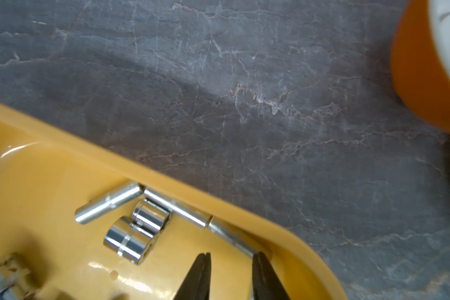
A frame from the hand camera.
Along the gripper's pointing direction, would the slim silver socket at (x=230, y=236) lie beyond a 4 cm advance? Nope.
